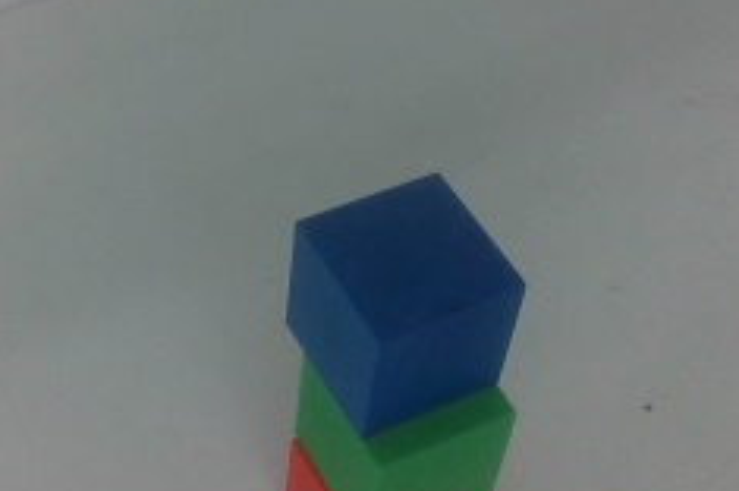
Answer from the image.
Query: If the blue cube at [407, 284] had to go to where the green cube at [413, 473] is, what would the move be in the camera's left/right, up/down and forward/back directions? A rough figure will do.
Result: Right by 0.00 m, down by 0.06 m and forward by 0.03 m
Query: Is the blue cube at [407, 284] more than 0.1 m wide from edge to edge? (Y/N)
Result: N
